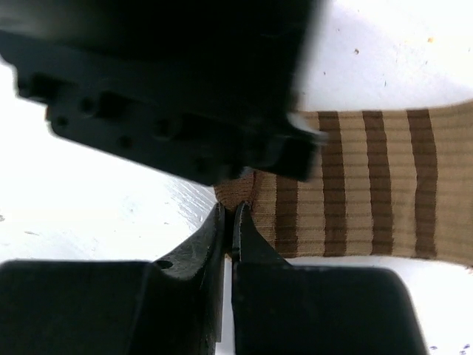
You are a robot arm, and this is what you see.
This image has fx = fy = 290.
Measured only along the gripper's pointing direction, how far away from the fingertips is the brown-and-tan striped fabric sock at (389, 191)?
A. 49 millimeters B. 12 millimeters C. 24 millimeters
B.
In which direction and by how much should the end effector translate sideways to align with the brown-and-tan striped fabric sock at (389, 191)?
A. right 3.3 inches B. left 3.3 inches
A.
